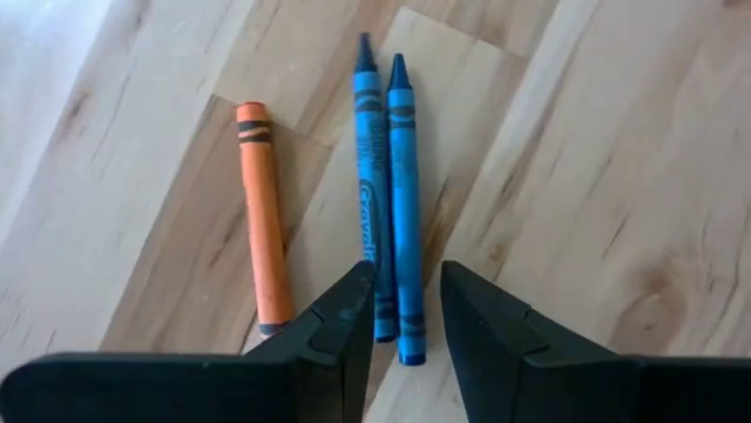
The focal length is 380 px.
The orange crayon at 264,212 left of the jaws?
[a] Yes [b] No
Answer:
[a] Yes
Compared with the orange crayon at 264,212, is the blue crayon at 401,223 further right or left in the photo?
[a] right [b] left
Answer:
[a] right
